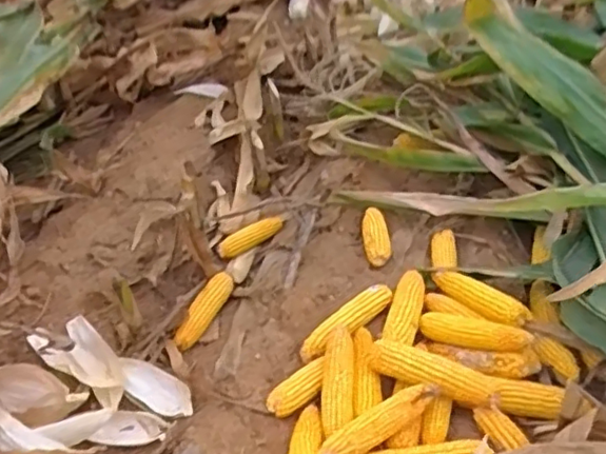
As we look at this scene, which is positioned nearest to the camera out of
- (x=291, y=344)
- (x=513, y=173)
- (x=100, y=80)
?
(x=291, y=344)

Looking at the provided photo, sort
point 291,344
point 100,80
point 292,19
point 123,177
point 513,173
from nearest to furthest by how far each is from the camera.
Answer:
point 291,344, point 513,173, point 123,177, point 100,80, point 292,19

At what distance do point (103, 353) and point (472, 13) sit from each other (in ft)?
3.179

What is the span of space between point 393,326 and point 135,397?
44.4 centimetres

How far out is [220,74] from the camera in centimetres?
168.3

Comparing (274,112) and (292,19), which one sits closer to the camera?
(274,112)

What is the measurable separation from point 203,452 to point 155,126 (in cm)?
89.7

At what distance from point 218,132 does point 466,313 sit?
0.708 meters

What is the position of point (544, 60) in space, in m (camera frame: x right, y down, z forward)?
(0.450, -0.311, 1.204)

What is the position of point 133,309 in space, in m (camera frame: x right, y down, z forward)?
(-0.289, 0.140, 1.095)

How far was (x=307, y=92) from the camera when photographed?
5.303ft

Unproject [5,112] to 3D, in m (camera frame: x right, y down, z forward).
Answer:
(-0.562, -0.217, 1.212)

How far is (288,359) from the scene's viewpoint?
107.1 centimetres

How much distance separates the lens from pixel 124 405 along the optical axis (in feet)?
3.456

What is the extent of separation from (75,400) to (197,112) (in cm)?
80.3

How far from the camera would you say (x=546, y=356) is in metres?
1.023

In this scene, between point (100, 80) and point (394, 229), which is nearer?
point (394, 229)

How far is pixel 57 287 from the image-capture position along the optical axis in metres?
1.193

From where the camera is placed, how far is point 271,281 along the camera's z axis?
1188 millimetres

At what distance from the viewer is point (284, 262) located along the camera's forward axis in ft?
4.131

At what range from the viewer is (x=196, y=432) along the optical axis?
984 millimetres

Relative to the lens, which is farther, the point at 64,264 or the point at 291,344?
the point at 64,264

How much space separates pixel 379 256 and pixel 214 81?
2.457 feet
